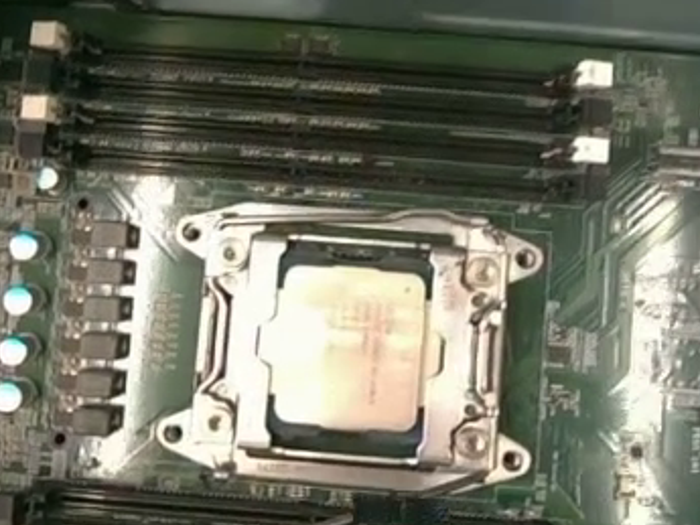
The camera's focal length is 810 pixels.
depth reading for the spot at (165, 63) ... 23 cm
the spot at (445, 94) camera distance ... 23 cm
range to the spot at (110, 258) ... 23 cm
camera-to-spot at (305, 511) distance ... 22 cm
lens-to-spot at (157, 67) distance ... 23 cm
